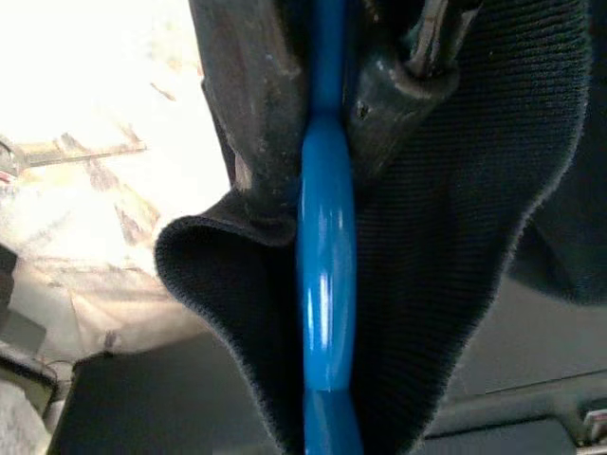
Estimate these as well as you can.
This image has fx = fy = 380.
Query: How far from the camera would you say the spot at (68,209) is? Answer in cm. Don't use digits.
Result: One hundred five centimetres.
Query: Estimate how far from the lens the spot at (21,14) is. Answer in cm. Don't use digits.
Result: Sixty-nine centimetres.
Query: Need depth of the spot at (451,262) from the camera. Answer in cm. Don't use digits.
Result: Eight centimetres.
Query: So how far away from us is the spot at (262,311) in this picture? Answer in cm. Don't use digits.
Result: Nine centimetres.
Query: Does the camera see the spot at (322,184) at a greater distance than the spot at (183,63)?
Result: No.
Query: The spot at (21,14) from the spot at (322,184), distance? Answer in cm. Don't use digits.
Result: Ninety-one centimetres.
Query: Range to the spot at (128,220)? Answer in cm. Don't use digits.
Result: One hundred nine centimetres.
